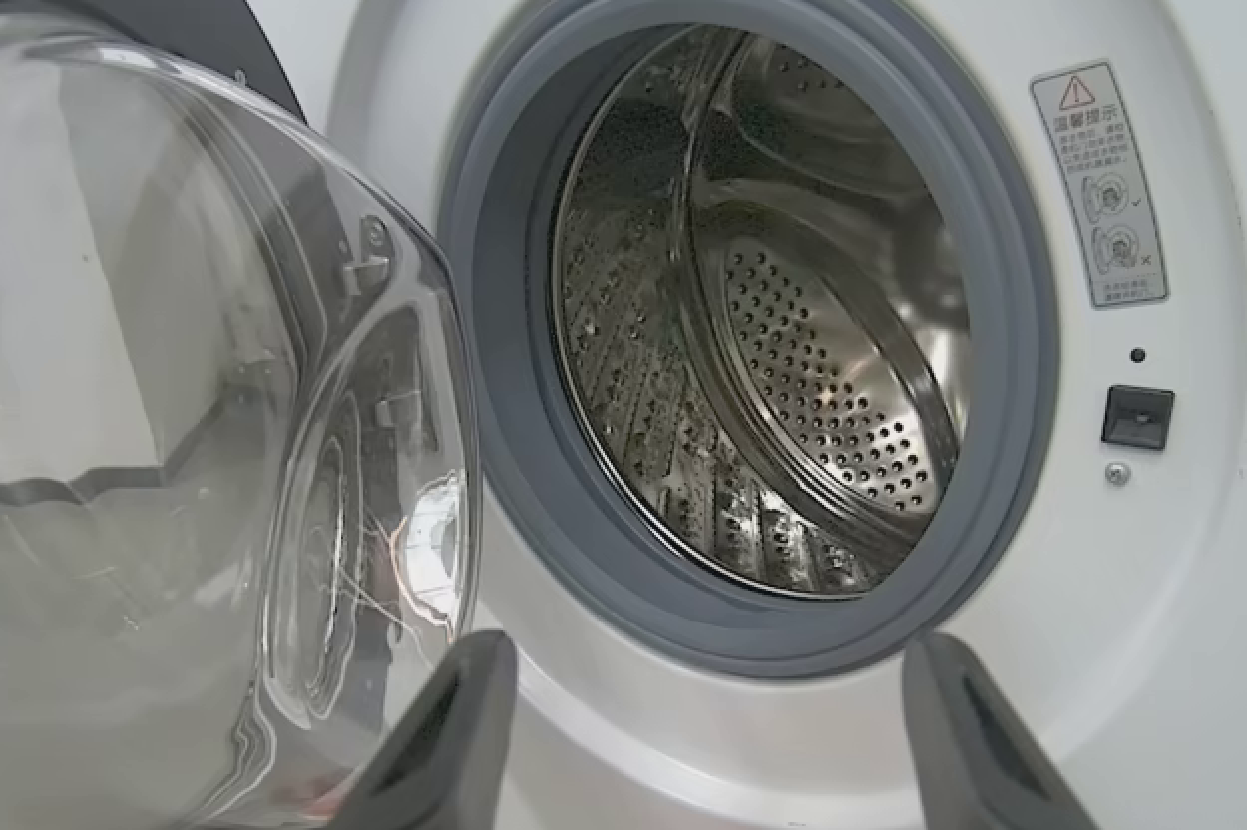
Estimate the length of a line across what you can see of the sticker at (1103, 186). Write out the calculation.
Real size ≈ 8.1 cm
Edges: (1071, 71), (1136, 301)
Apparent size = √((1136 − 1071)² + (301 − 71)²) = 239 px
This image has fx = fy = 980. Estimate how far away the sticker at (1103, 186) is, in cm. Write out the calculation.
Distance = focal length × real size / apparent size = 980 × 8.1 / 239 = 33.2 cm
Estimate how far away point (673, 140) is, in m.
0.70
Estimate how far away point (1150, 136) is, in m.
0.32
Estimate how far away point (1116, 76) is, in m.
0.32
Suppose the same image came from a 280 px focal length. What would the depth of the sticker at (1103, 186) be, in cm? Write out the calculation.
Distance = focal length × real size / apparent size = 280 × 8.1 / 239 = 9.5 cm
